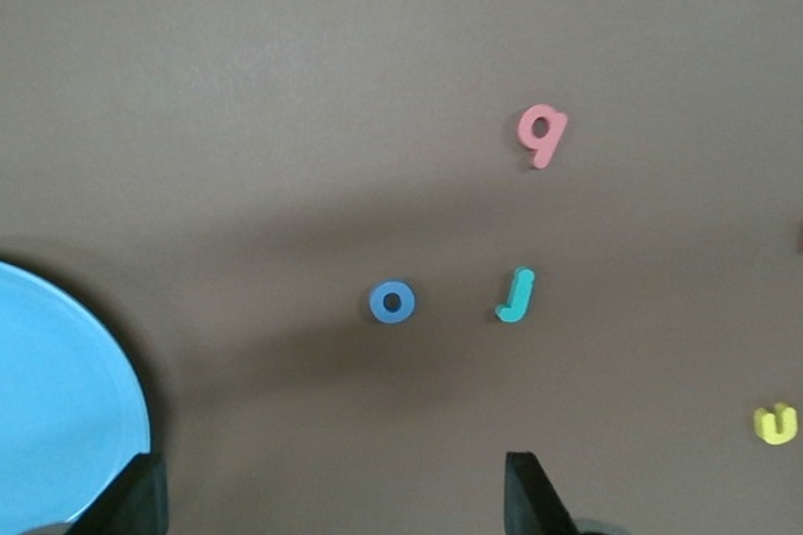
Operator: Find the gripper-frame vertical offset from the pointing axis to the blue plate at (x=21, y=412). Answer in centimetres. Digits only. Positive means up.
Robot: -3.9
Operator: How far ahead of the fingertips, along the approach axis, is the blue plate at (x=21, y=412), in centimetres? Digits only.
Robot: 14.0
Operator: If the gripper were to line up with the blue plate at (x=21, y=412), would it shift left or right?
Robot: left
